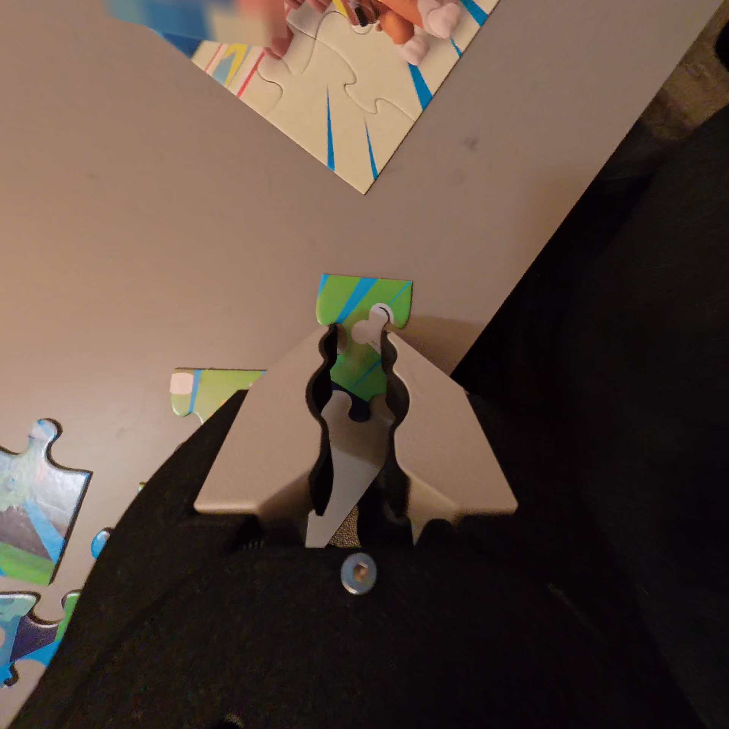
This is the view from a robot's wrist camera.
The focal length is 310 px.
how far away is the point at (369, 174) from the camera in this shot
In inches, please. 6 in
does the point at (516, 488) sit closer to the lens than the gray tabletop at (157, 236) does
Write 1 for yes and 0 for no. 1
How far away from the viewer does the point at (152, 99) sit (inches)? 5 in
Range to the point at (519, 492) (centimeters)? 7 cm
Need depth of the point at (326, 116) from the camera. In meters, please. 0.15 m
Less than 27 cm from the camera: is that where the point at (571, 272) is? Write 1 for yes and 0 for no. 1
